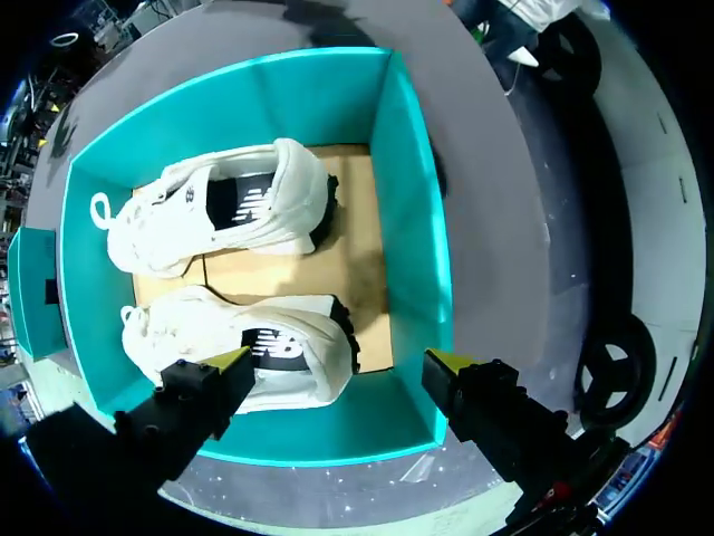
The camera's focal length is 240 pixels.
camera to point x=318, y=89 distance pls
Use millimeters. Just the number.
156
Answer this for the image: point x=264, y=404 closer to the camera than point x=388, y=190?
Yep
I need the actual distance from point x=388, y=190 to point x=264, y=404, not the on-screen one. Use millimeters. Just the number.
217
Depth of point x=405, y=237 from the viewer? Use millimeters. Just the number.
179
